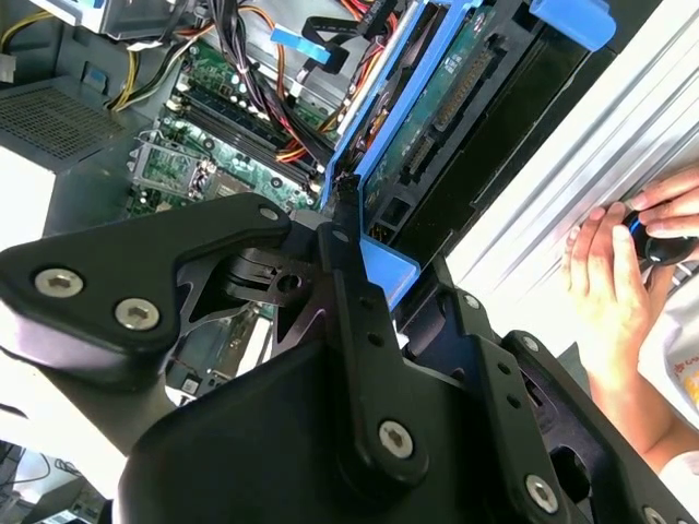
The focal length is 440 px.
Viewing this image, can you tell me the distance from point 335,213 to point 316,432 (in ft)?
0.26

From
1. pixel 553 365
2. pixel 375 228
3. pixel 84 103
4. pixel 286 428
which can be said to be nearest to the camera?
pixel 286 428

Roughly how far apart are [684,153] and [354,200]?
42.7 cm

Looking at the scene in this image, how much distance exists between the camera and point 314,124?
412 millimetres

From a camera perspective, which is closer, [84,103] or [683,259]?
[84,103]

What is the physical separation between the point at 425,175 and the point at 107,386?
10.6 centimetres

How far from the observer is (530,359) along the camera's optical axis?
0.359ft

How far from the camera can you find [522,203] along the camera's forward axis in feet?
1.48

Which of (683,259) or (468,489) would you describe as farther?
(683,259)

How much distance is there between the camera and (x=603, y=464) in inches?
3.41

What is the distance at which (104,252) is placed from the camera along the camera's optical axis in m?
0.07

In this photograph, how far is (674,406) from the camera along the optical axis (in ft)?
2.06

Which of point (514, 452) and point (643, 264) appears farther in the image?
point (643, 264)

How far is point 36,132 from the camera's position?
0.32m

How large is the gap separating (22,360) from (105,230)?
2.5cm

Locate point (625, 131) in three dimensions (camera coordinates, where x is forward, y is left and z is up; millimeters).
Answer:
(406, -263, 122)

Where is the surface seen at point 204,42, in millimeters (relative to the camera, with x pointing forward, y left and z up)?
(386, 128, 196)

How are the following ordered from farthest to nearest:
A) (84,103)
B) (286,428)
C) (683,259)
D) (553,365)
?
1. (683,259)
2. (84,103)
3. (553,365)
4. (286,428)

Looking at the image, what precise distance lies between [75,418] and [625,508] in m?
0.09

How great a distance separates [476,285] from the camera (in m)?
0.51

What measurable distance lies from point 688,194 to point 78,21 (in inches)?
18.93

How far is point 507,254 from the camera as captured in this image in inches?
18.99

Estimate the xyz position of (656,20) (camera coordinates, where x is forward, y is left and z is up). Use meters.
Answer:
(0.359, -0.259, 0.201)
